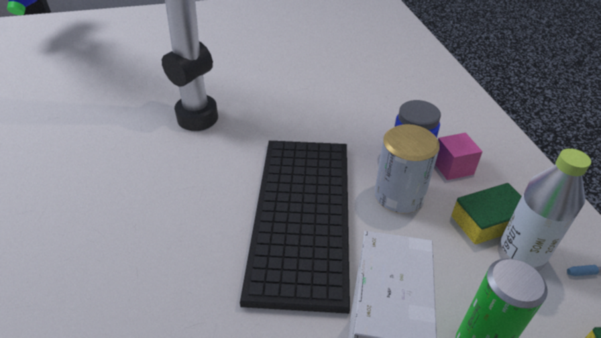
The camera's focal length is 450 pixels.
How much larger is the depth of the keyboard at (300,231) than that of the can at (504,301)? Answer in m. 0.205
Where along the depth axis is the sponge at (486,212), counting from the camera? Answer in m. 0.604
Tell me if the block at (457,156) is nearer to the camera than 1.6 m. Yep.
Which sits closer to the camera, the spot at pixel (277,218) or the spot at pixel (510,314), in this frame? spot at pixel (510,314)
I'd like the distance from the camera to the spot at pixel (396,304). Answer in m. 0.365
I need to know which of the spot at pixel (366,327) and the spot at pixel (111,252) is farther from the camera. spot at pixel (111,252)
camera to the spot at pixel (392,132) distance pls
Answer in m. 0.613
